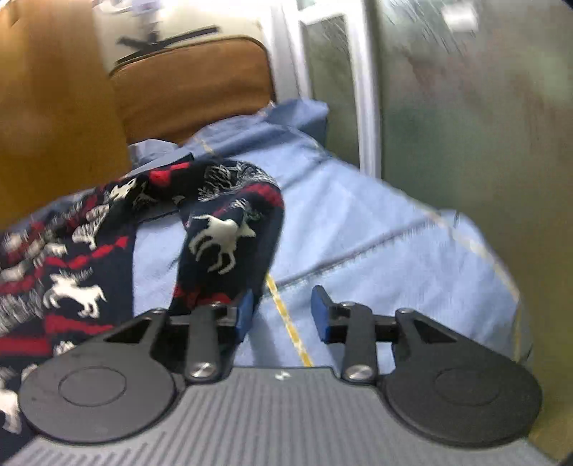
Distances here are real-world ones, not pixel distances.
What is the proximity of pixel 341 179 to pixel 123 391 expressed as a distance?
10.15 inches

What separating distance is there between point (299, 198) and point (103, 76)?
428 millimetres

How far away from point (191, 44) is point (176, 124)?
156mm

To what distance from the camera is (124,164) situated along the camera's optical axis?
39.2 centimetres

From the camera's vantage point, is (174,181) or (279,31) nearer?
(174,181)

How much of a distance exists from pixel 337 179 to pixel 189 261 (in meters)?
0.181

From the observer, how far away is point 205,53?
1.202 feet

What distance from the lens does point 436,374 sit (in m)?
0.051

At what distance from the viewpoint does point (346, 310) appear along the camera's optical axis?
96mm

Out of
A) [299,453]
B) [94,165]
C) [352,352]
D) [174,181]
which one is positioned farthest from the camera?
[94,165]

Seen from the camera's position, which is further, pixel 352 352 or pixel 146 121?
pixel 146 121

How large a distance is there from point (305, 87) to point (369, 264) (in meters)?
0.444

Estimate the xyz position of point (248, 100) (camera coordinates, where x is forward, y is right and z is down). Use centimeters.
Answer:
(42.7, -7.4, -25.6)

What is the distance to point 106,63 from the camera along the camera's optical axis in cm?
30.5

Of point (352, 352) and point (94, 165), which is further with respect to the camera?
point (94, 165)

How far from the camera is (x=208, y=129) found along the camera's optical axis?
41.9cm

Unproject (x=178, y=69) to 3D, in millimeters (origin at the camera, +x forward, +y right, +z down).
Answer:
(360, -193, -300)

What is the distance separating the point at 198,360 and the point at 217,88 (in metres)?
0.463

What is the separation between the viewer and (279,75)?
0.428 meters

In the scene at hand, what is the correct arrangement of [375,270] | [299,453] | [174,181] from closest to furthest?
[299,453], [375,270], [174,181]

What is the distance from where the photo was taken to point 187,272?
0.134 meters

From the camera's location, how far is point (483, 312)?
0.100 metres

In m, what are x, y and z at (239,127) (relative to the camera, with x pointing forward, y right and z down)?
(0.425, -0.087, -0.199)
